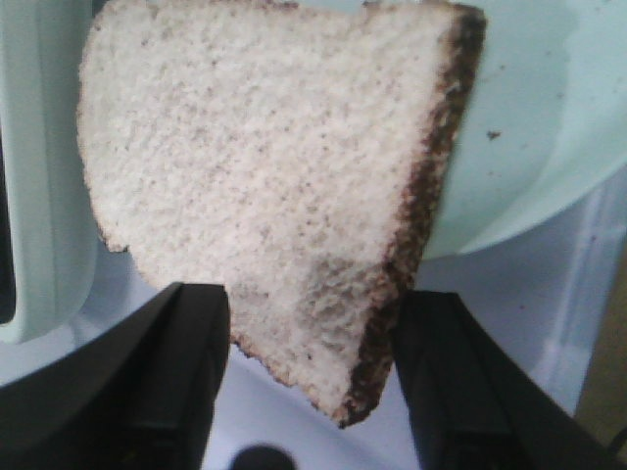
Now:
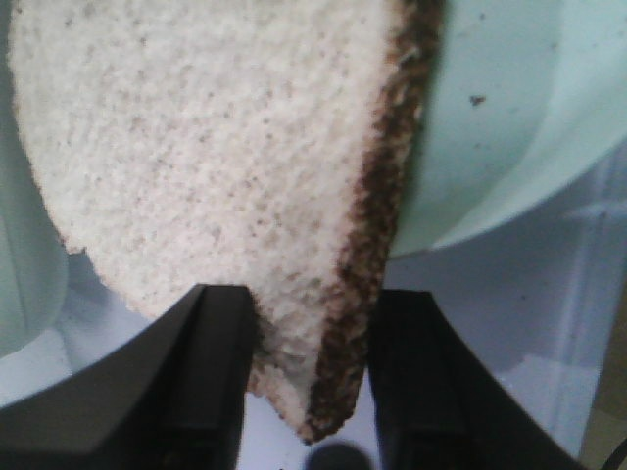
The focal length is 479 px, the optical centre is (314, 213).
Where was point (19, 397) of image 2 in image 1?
hidden
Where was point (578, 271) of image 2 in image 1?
[571, 286]
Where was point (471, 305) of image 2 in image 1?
[475, 313]
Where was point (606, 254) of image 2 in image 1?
[595, 272]
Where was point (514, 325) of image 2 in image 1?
[513, 332]
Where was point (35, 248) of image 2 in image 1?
[70, 241]
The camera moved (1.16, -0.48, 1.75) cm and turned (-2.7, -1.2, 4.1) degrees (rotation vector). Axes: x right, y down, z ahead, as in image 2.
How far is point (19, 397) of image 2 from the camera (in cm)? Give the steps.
Match in image 1: hidden, so can't triangulate
Depth by eye ≈ 35.4 cm
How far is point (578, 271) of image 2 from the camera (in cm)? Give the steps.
Match in image 1: (571, 286)
Lens distortion: small
Without the rotation = (571, 286) rotated by (2.7, 1.2, -4.1) degrees = (586, 245)
Disparity in y = 245 - 271 = -26 px
Pixels from centre = 245 - 213 = 32 px
Depth = (focal length · move down - pixels from centre · move ahead) / disparity = (479 · (-0.48) - 32 · 1.75) / (-26) = (-229.92 - 56) / (-26) = -285.92 / (-26) = 11.0 cm
